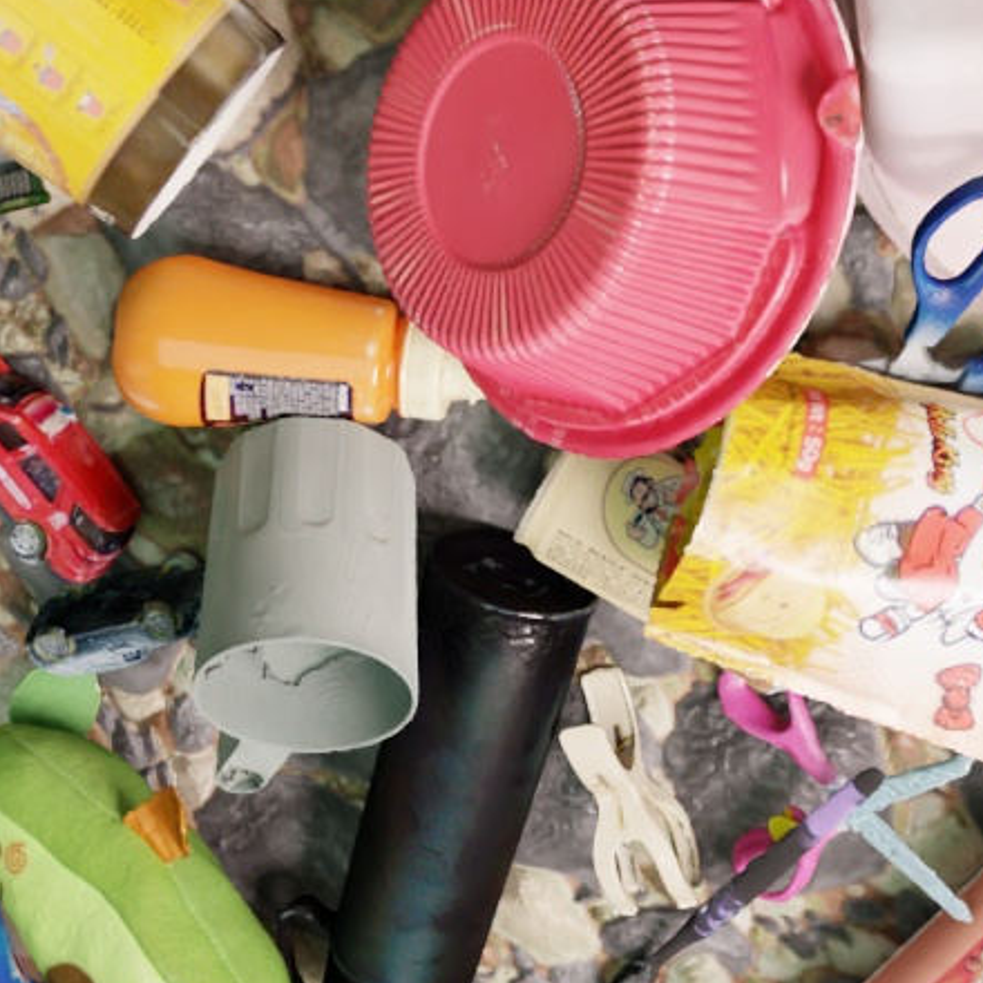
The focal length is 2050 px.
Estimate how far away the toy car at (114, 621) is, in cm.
87.7
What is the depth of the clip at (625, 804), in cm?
82.4
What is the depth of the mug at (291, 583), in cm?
79.6
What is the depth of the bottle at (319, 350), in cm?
79.1
